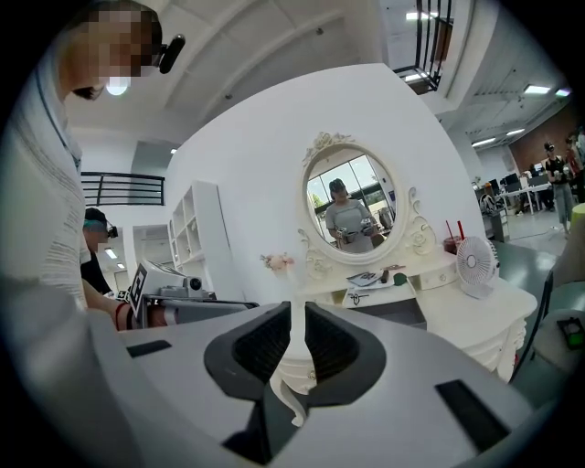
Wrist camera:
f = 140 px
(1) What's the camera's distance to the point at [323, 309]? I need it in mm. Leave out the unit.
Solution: 90
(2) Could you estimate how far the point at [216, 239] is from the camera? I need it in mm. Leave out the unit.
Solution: 1103
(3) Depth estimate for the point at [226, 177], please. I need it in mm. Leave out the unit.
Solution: 1149
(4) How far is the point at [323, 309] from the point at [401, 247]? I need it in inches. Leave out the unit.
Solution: 25.4
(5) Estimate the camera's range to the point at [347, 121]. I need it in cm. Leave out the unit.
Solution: 58.5
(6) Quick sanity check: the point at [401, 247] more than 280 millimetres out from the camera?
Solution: yep
